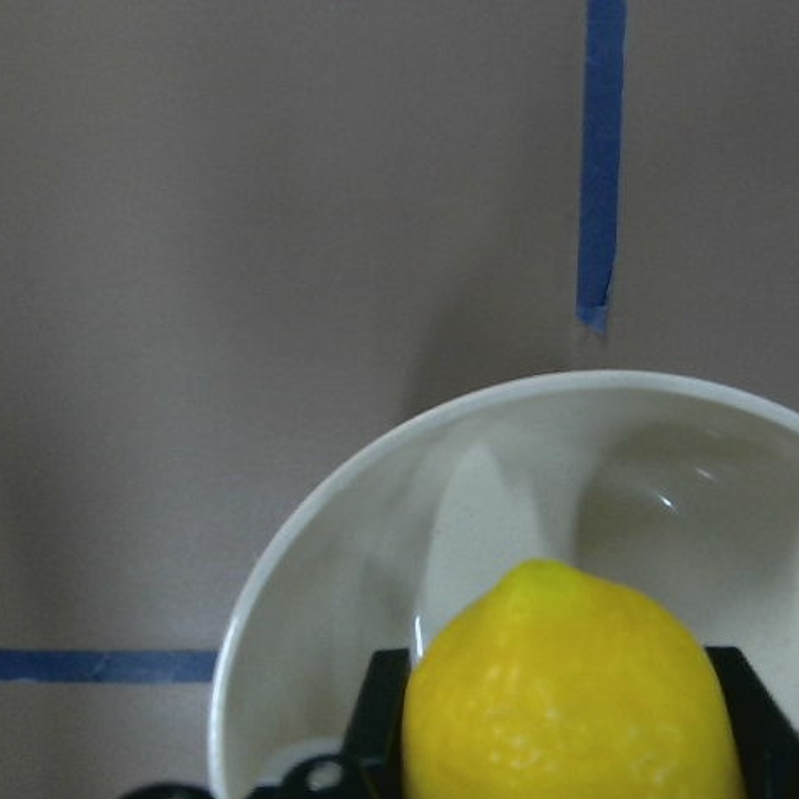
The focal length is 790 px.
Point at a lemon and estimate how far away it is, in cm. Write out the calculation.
Pixel: (563, 693)
Endpoints: (407, 685), (718, 685)
Span in pixels = 718 − 407 = 311 px
True span ≈ 5.4 cm
Distance from the camera = focal length × true span / span in pixels = 790 × 5.4 / 311 = 13.7 cm
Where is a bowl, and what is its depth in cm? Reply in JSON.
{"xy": [698, 494], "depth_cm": 21.5}
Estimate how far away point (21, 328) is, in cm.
21.0
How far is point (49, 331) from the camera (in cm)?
21.0
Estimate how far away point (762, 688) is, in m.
0.134
